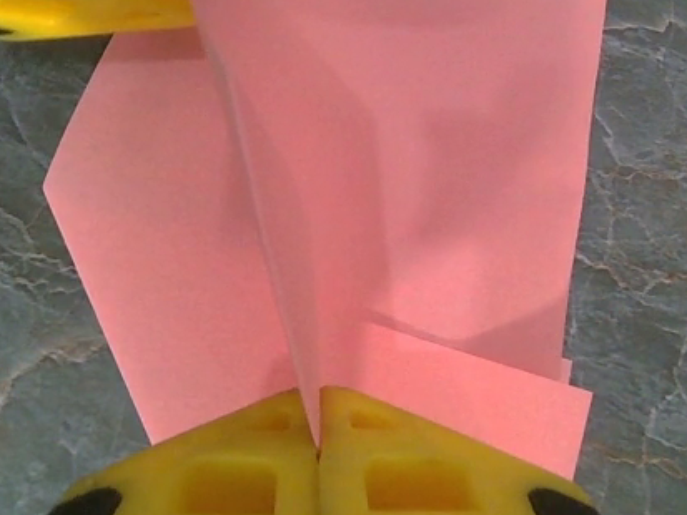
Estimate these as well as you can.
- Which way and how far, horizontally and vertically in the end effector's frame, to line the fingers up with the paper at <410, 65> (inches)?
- Move 0.7 in right and 1.4 in up.
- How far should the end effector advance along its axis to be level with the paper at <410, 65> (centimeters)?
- I'd say 6.1 cm.
